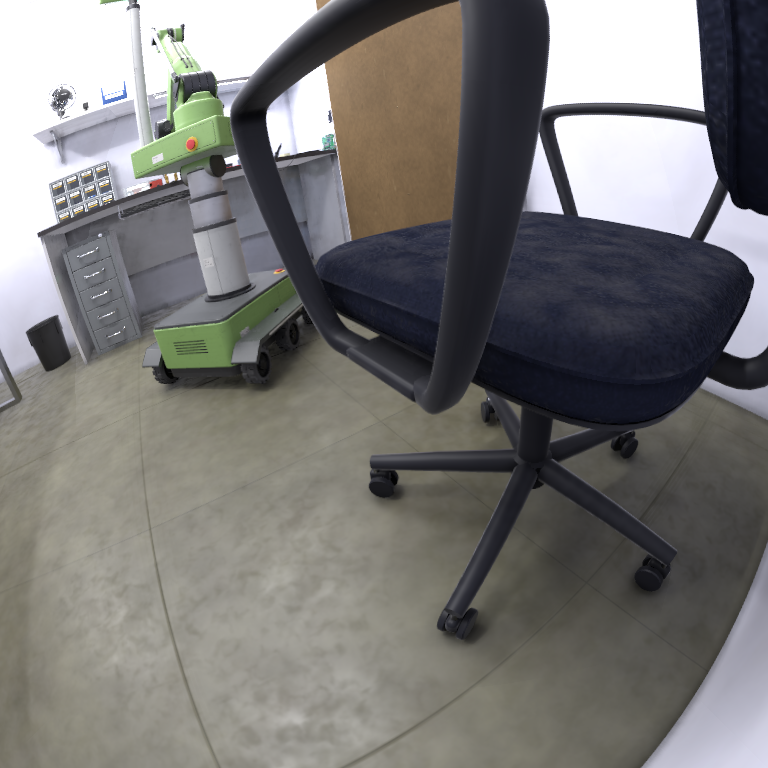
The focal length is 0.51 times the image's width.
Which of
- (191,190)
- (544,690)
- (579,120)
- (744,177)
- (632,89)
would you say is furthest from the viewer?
(191,190)

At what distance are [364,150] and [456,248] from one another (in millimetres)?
1875

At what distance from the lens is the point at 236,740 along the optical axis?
34.9 cm

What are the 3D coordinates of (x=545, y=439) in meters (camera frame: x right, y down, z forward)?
(0.246, 0.085, 0.560)

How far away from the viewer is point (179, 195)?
1632 millimetres

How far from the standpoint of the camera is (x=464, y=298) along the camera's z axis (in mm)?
185

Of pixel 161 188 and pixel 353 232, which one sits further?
pixel 353 232

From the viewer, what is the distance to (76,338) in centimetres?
159.9

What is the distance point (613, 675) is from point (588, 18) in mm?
1448

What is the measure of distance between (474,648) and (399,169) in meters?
1.710

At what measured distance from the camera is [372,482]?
720mm

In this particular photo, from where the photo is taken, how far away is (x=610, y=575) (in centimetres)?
50.4

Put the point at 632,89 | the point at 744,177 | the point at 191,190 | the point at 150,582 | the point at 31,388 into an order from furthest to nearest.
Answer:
the point at 31,388 → the point at 191,190 → the point at 632,89 → the point at 150,582 → the point at 744,177

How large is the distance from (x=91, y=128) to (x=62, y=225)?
34.85 inches

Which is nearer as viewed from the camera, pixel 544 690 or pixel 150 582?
pixel 544 690

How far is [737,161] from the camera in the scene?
10.8 cm

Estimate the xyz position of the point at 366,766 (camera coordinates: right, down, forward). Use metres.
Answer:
(-0.022, 0.472, 0.321)

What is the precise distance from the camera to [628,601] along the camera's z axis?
456 mm

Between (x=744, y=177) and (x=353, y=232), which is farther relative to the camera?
(x=353, y=232)

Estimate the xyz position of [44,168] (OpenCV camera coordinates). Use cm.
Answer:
(-208.2, -132.2, 150.3)

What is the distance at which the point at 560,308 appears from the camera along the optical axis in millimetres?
229

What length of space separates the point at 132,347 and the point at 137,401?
2.377ft

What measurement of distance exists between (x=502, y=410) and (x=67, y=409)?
1.629 meters
